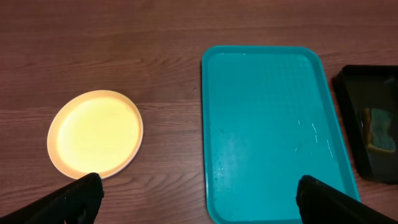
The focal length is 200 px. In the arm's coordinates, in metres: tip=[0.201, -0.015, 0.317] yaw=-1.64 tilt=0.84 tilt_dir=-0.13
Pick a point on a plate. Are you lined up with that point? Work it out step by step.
Plate: at (95, 133)
Spot straight below the gripper: (188, 191)
Error right in the picture ≈ -0.196 m
Error up in the picture ≈ 0.110 m
Picture right, in the arm's axes = (cos(yaw), sin(yaw)) = (cos(-1.64), sin(-1.64)) = (-0.069, -0.998)
Picture up, in the arm's axes = (-sin(yaw), cos(yaw)) = (0.998, -0.069)
Move = error right × picture right + error up × picture up = -0.196 × (-0.069, -0.998) + 0.110 × (0.998, -0.069) = (0.123, 0.188) m
New position = tip + move = (0.201, -0.015) + (0.123, 0.188) = (0.324, 0.173) m
Length of the move = √(0.123² + 0.188²) = 0.225 m
Lined up (within 0.02 m)? 0.225 ≥ 0.02, so no
